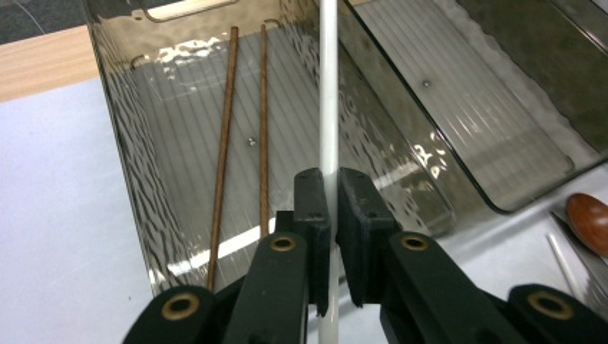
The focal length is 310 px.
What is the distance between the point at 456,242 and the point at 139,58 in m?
0.319

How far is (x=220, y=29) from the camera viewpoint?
300mm

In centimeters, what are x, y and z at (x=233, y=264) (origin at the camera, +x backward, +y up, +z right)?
(-21.9, -6.5, -5.0)

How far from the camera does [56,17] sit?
3.985 ft

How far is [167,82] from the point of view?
0.282 m

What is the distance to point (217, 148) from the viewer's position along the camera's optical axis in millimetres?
257

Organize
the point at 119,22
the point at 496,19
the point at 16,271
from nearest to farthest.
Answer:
the point at 16,271
the point at 119,22
the point at 496,19

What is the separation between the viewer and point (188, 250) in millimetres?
223

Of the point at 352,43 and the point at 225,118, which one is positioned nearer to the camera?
the point at 352,43

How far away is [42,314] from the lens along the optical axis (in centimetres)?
20.3

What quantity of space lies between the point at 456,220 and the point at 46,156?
314mm

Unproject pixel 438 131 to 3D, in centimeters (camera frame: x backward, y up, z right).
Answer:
(-18.5, 2.5, 8.0)

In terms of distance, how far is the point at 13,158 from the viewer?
24.7 cm

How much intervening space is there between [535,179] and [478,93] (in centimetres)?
9.2

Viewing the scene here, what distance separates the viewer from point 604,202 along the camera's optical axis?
0.257 meters

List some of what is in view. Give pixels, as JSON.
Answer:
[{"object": "white chopstick", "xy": [327, 86]}]

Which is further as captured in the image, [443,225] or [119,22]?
[119,22]

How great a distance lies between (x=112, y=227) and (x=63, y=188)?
5.4 centimetres
